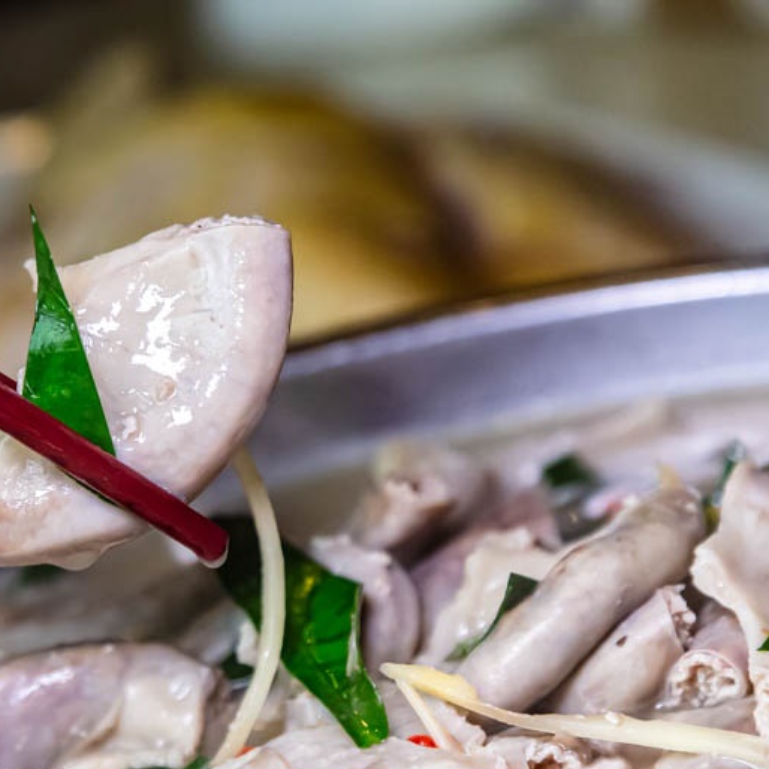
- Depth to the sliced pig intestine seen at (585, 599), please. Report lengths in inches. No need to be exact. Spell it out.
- Thirteen inches.
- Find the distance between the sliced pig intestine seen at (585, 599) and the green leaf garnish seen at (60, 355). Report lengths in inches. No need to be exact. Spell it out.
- Three inches.
